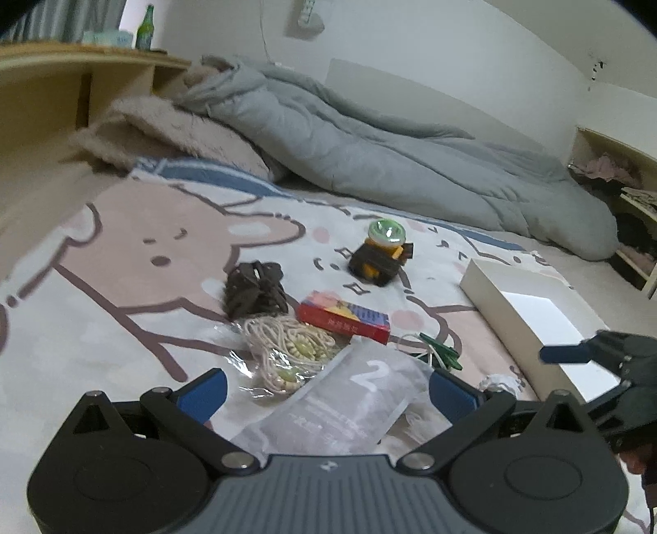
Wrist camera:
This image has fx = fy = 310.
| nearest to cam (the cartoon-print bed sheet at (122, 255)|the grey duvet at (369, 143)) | The cartoon-print bed sheet. |
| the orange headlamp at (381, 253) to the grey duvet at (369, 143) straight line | 20.6 inches. |
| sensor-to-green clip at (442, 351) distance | 11.5 inches. |
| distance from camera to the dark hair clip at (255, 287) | 11.3 inches. |
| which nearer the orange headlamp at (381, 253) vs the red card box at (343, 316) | The red card box. |
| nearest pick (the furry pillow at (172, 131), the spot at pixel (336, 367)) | The spot at pixel (336, 367). |
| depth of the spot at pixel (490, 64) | 37.4 inches. |
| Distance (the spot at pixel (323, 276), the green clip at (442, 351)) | 7.1 inches. |
